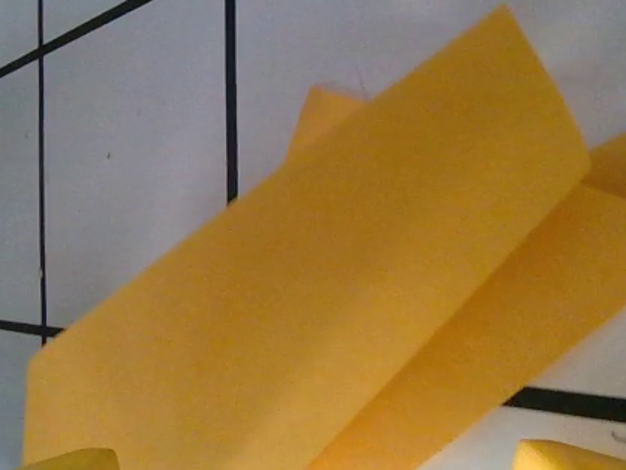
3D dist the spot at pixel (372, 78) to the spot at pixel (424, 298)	1.8 inches
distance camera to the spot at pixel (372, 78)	4.7 inches
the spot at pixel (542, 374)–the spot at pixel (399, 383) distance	1.0 inches
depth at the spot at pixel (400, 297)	4.1 inches
